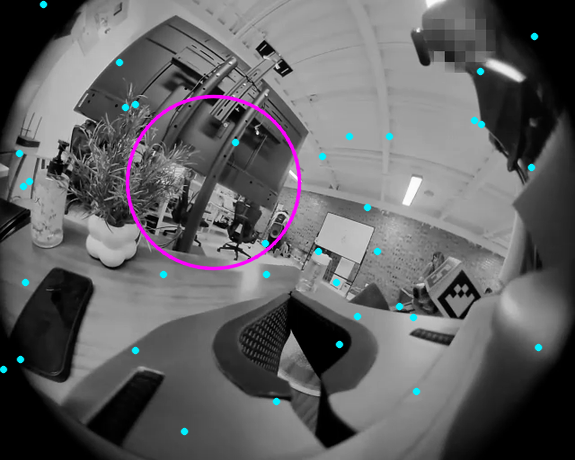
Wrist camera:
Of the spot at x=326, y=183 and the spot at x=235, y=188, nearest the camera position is the spot at x=235, y=188.
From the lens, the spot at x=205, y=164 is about 0.5 m away.
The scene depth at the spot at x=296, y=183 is 4.5 m.
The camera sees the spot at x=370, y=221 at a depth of 3.3 m.
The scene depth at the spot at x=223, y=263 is 0.4 m.
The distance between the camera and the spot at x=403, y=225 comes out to 2.8 m.
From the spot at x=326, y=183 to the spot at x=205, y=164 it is 3.9 m.
